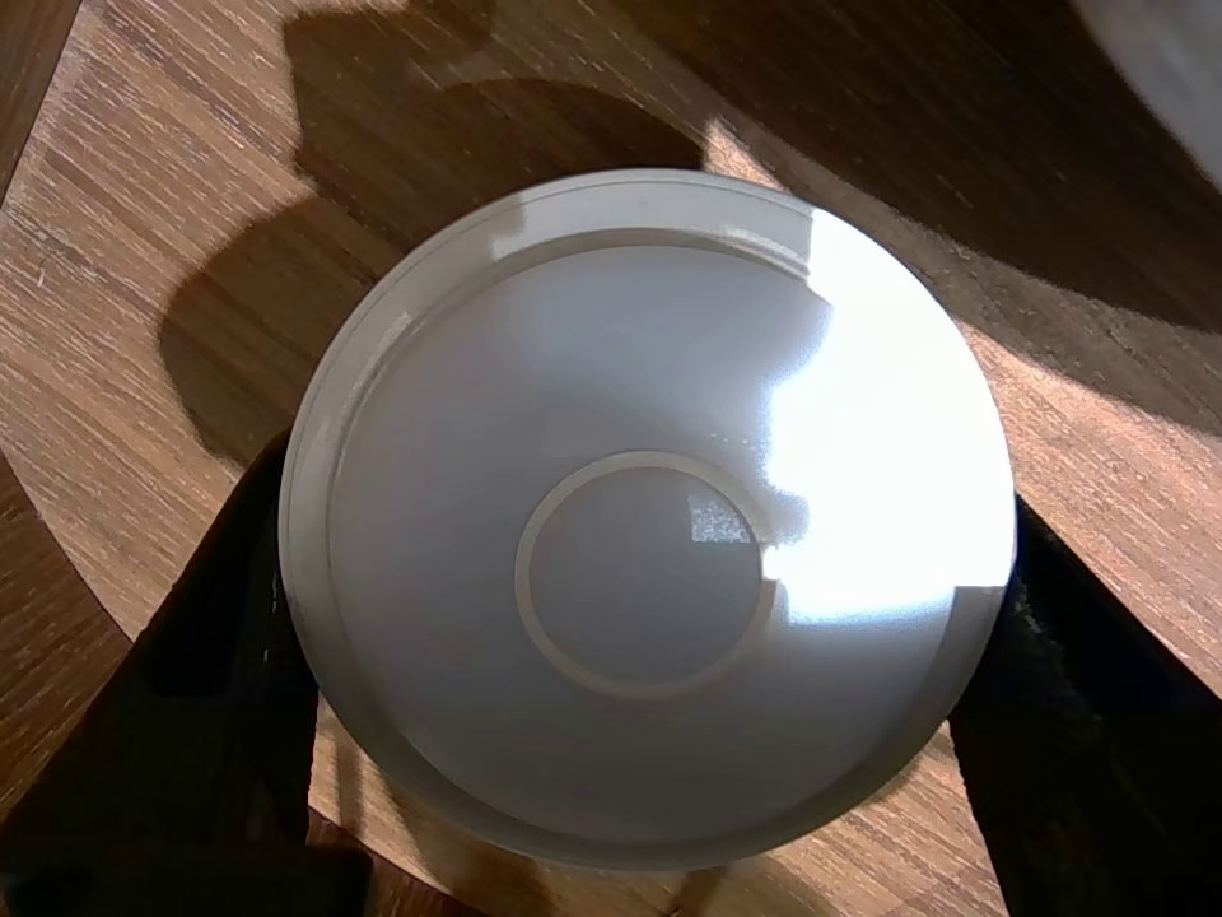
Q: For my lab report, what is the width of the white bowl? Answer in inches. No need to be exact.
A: Best guess: 3 inches.
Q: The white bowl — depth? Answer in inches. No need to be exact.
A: 3 inches.
